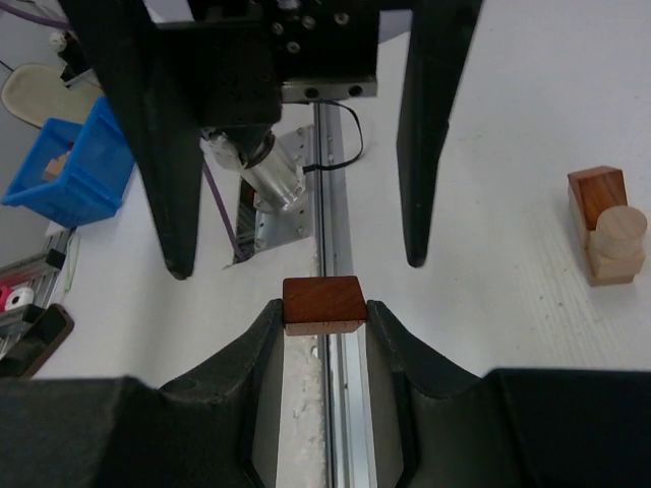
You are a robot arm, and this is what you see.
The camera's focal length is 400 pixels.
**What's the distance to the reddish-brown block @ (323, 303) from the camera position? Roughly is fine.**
approximately 15 cm

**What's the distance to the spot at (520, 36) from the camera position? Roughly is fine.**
approximately 51 cm

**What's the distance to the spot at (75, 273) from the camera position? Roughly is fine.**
approximately 67 cm

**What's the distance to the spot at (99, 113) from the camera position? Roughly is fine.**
approximately 69 cm

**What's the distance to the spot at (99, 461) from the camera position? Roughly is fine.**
approximately 3 cm

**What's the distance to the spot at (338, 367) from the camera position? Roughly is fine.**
approximately 39 cm

